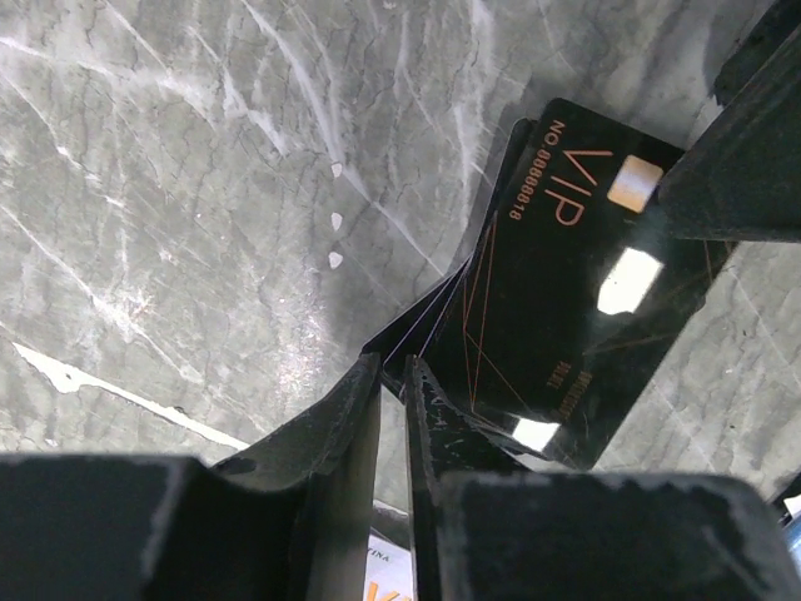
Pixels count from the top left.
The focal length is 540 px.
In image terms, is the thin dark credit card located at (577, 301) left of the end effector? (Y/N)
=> N
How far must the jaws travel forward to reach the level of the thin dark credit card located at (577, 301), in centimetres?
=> 0.8 centimetres
